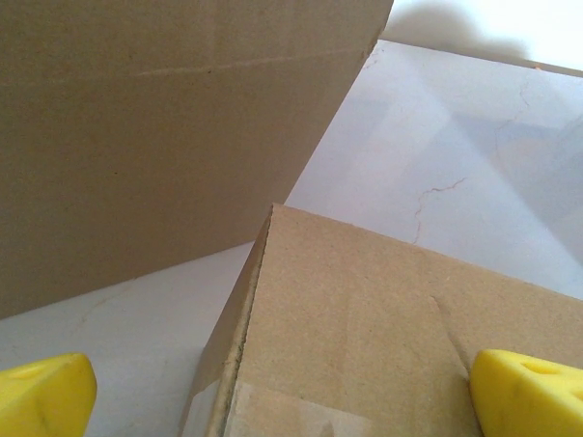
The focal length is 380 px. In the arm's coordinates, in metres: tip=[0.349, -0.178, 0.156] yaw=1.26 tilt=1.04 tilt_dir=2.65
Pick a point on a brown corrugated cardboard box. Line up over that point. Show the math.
Brown corrugated cardboard box: pixel (347, 337)
Where the gripper would land: (281, 372)
Gap right in the picture: about 0.013 m
Gap up in the picture: about 0.007 m
Picture right, in the arm's axes = (cos(yaw), sin(yaw)) = (cos(1.26), sin(1.26)) = (0.306, 0.952)
Picture up, in the arm's axes = (-sin(yaw), cos(yaw)) = (-0.952, 0.306)
Move = gap right * picture right + gap up * picture up = 0.013 * (0.306, 0.952) + 0.007 * (-0.952, 0.306) = (-0.003, 0.015) m
New position = tip + move = (0.349, -0.178) + (-0.003, 0.015) = (0.346, -0.163) m
Distance to move = sqrt((-0.003)^2 + 0.015^2) = 0.015 m
Lined up before the move (within 0.02 m)? 0.015 < 0.02, so yes
